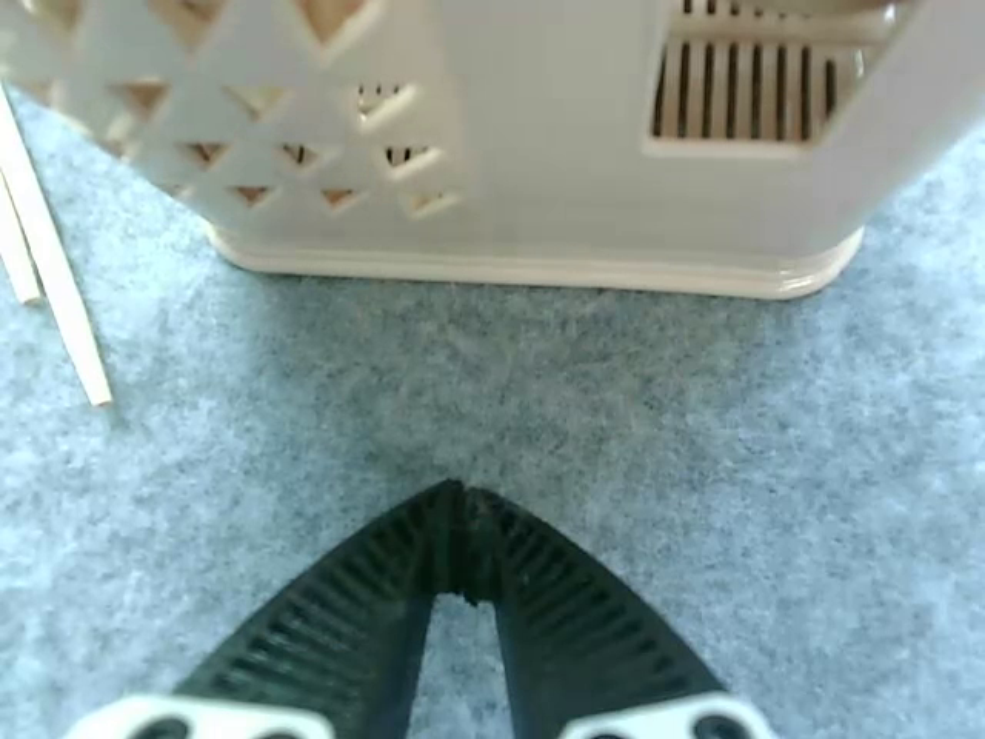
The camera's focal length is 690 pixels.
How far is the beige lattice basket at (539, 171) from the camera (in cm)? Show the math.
Real size ≈ 12.4 cm
Opposite edges: (102, 149), (947, 149)
Apparent size = 947 - 102 = 845 px
Distance from the camera = focal length * real size / apparent size = 690 * 12.4 / 845 = 10.1 cm
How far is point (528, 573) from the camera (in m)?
0.103
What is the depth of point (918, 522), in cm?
13.5
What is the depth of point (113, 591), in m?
0.145
